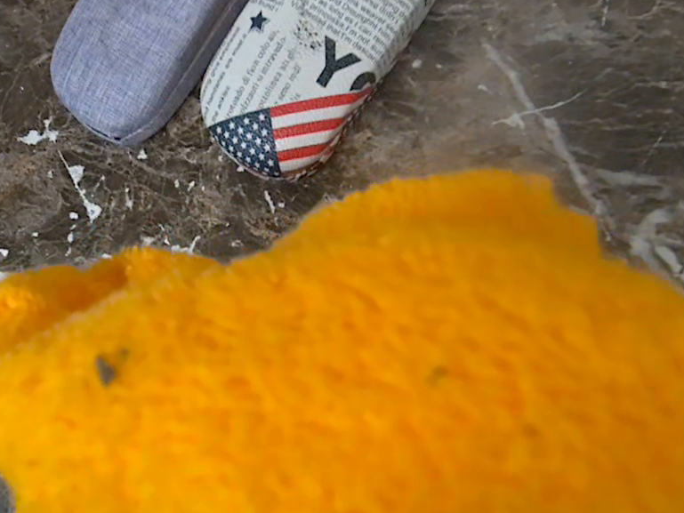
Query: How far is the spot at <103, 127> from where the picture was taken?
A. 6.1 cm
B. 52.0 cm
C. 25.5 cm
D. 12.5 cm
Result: C
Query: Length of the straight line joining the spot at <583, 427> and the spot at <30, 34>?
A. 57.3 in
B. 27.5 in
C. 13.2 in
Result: C
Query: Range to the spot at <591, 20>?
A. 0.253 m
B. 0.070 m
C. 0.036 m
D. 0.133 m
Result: A
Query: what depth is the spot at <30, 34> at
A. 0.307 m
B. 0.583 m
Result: A
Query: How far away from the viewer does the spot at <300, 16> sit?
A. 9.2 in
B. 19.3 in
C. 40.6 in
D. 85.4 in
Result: A
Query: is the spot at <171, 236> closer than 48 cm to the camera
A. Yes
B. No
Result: A
